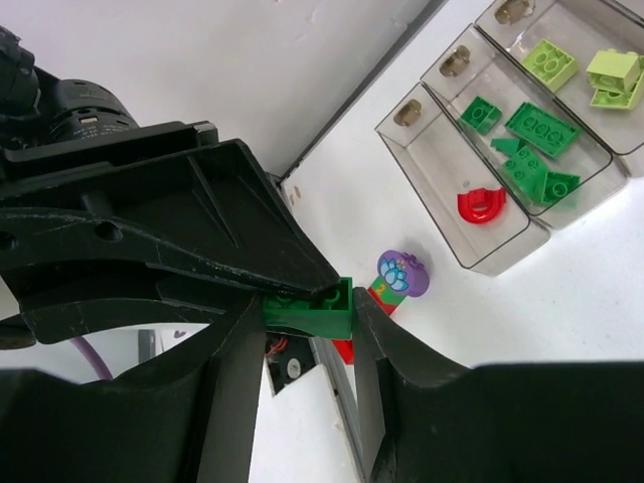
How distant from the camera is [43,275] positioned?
0.512 feet

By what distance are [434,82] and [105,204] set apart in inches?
17.46

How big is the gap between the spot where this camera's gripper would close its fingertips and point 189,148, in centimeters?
8.0

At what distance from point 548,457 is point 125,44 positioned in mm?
660

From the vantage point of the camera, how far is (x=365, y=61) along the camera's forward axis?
0.696 m

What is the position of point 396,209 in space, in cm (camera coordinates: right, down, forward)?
(9.9, -4.7, 54.1)

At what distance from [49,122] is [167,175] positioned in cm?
9.5

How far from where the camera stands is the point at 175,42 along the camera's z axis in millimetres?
564

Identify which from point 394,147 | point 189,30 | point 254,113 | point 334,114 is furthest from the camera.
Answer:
point 334,114

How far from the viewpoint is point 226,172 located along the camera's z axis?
0.165 meters

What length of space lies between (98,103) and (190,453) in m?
0.199

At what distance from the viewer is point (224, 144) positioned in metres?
0.163

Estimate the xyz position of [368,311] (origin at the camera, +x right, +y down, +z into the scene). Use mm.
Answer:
(13, 19, 114)

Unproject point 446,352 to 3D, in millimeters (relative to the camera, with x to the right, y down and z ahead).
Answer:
(138, 123, 449)

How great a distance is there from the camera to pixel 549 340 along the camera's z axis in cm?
37.5

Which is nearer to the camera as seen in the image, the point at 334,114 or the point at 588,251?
the point at 588,251

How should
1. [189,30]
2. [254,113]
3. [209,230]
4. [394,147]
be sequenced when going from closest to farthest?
[209,230], [394,147], [189,30], [254,113]

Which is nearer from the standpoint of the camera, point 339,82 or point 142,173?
point 142,173

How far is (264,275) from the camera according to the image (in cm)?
13.3

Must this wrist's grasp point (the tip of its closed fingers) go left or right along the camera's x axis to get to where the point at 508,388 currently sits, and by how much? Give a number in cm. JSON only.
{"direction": "right", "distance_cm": 2.1}

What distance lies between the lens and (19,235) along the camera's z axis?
131 mm

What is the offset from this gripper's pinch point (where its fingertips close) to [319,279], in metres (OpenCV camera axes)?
(0.004, -0.007, -0.014)

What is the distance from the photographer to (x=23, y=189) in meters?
0.129

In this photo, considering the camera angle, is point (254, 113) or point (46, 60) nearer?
point (46, 60)

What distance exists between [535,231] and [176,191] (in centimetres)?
34.0

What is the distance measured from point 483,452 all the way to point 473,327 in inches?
16.83

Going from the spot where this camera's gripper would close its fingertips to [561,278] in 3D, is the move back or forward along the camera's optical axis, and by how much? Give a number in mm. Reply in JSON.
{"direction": "forward", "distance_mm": 229}
